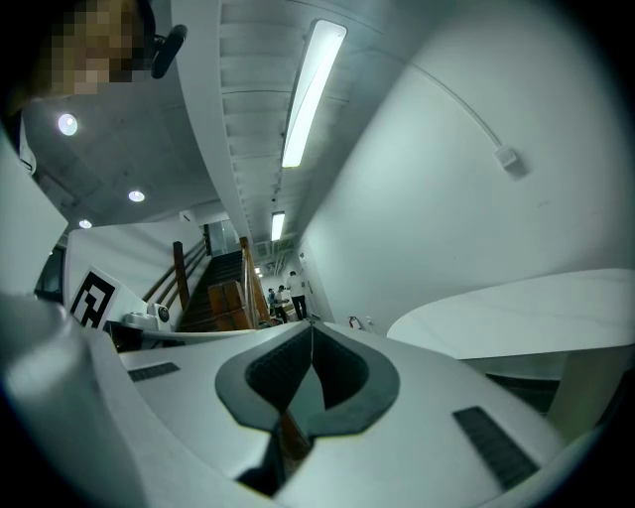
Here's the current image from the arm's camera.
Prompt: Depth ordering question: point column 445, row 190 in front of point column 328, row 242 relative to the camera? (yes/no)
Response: yes

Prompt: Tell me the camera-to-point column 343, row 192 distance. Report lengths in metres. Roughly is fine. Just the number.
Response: 1.6

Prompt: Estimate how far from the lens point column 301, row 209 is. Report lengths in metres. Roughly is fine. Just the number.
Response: 3.0

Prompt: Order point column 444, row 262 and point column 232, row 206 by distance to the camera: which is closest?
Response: point column 444, row 262

